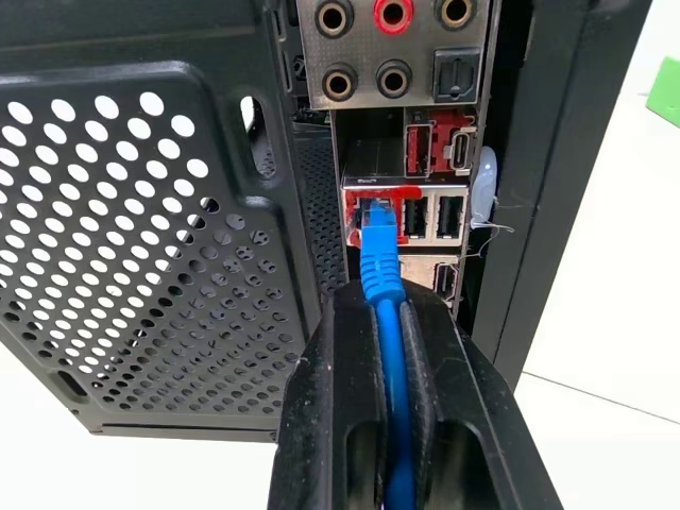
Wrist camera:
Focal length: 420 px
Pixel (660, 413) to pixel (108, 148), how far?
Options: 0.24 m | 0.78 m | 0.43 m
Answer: 0.24 m
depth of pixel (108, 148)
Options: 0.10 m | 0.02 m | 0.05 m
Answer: 0.10 m
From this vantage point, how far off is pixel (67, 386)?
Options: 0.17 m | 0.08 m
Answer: 0.17 m
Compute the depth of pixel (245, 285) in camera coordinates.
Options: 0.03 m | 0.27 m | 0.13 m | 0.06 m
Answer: 0.13 m
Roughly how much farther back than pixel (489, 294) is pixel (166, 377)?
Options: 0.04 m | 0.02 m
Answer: 0.04 m
